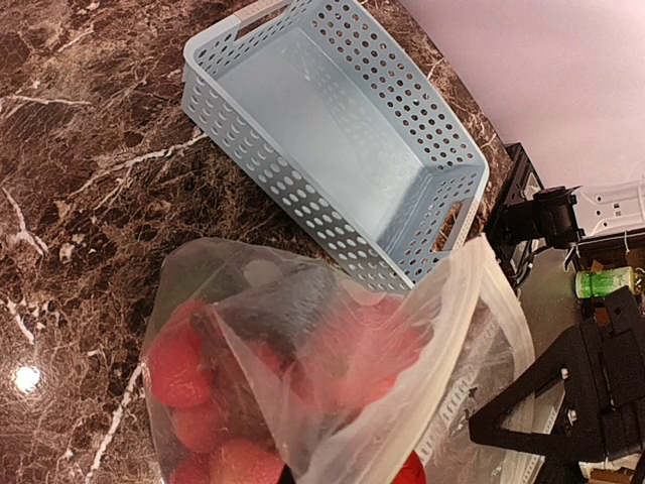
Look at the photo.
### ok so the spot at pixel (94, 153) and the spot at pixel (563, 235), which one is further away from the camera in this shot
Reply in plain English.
The spot at pixel (563, 235) is further away.

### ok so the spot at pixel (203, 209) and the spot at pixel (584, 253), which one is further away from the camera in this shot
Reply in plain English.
The spot at pixel (584, 253) is further away.

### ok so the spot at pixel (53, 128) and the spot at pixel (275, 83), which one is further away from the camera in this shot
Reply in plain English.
The spot at pixel (275, 83) is further away.

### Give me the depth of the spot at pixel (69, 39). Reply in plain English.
About 23.6 centimeters.

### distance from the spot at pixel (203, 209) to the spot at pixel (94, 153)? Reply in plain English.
Roughly 11.0 centimeters.

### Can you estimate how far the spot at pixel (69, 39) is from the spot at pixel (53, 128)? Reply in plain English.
Roughly 10.0 centimeters in a straight line.

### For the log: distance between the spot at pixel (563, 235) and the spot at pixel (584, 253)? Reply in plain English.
Close to 37.6 centimeters.

